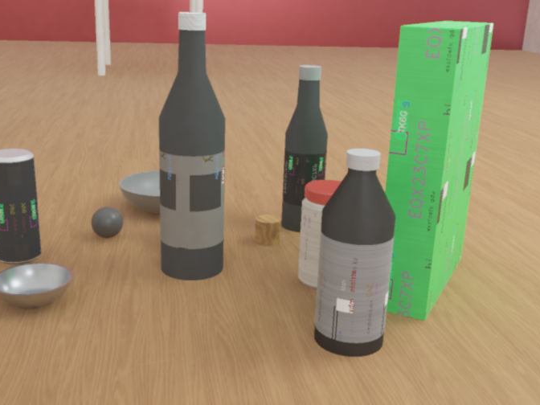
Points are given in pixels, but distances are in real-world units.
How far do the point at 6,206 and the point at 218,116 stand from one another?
10.76 inches

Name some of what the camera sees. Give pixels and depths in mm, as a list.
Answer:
- cylinder (267,230): 865 mm
- bowl (31,284): 717 mm
- bottle (354,261): 583 mm

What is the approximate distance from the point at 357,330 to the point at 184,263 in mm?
240

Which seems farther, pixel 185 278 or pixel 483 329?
pixel 185 278

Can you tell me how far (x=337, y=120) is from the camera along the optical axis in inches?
69.93

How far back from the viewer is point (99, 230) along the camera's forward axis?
85.9cm

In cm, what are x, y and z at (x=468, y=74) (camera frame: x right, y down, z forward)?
(20.4, -13.2, 66.9)

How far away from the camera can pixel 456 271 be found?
0.816 metres

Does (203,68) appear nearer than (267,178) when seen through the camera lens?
Yes

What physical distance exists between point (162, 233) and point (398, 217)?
0.276 metres

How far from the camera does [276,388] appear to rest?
0.559 m

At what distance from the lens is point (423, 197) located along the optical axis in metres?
0.651

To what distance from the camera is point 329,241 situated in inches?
23.33

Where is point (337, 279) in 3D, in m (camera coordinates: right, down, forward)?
(0.061, 0.070, 0.595)

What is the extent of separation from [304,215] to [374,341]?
0.579 feet

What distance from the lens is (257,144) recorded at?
4.789 ft

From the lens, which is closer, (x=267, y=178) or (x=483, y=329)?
(x=483, y=329)

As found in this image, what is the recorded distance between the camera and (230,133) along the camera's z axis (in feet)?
5.108
